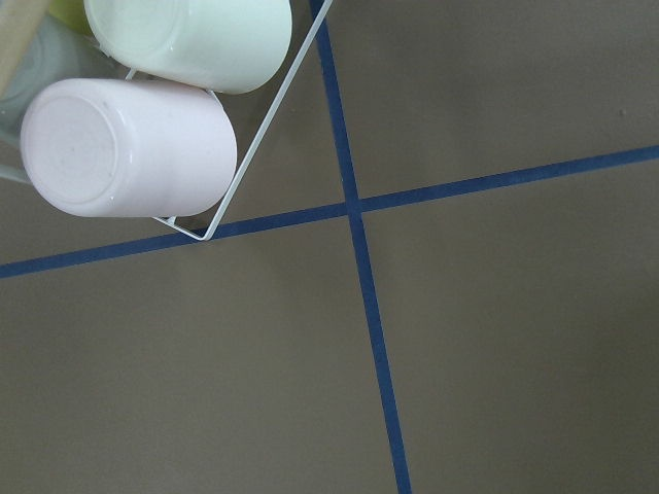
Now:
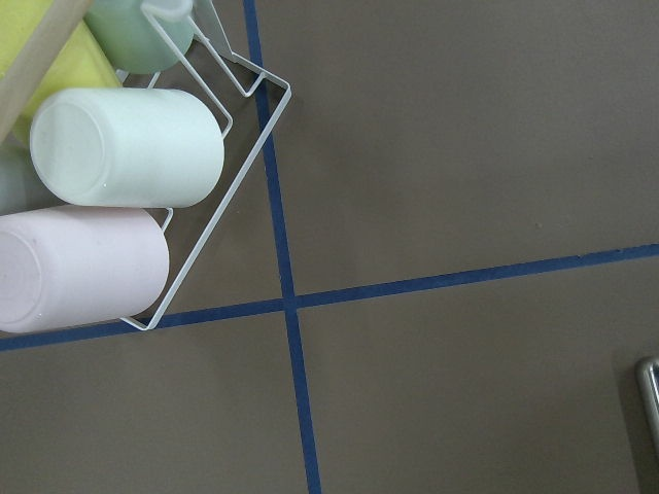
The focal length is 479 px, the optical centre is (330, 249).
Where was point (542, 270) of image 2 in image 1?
[627, 161]
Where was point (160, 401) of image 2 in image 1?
[221, 315]
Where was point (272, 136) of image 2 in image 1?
[326, 22]
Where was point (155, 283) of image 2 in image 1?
[225, 172]
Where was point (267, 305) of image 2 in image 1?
[329, 210]
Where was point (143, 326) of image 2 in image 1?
[199, 236]
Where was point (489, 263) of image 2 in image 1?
[569, 156]
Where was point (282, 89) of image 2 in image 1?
out of view
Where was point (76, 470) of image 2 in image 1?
[139, 388]
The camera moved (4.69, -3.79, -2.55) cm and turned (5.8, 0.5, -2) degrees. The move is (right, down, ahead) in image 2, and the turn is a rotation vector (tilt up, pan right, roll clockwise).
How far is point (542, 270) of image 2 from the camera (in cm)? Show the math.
In image 1: (627, 161)
Lens distortion: small
With the camera's turn undone = (627, 161) rotated by (-5.8, -0.5, 2) degrees = (620, 221)
Disparity in x = 620 − 542 = 78 px
Pixels from centre = 620 − 330 = 290 px
Depth = (focal length × move right − pixels from centre × move ahead) ÷ disparity = (479 × 4.69 − 290 × (-2.55)) ÷ 78 = (2246.51 − (-739.5)) ÷ 78 = 2986.01 ÷ 78 = 38.3 cm
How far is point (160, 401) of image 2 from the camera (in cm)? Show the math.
In image 1: (221, 315)
Lens distortion: small
With the camera's turn undone = (221, 315) rotated by (-5.8, -0.5, 2) degrees = (211, 361)
Disparity in x = 211 − 160 = 51 px
Pixels from centre = 211 − 330 = -119 px
Depth = (focal length × move right − pixels from centre × move ahead) ÷ disparity = (479 × 4.69 − (-119) × (-2.55)) ÷ 51 = (2246.51 − 303.45) ÷ 51 = 1943.06 ÷ 51 = 38.1 cm
